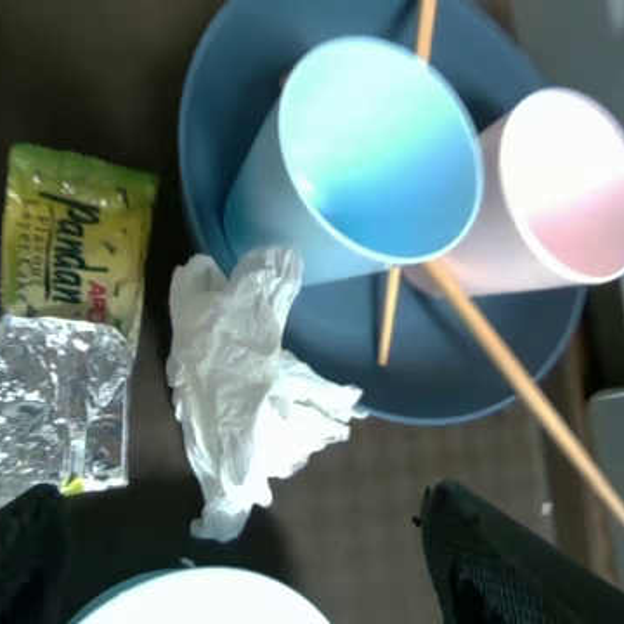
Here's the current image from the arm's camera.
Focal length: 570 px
- If a laser dot intended for the pinkish cup fell on the white tissue, would the dot be off to the right or left of where it should be?
- Left.
- Counting everything to the gripper's right as seen by the camera, is the pinkish cup one of the things counted?
- Yes.
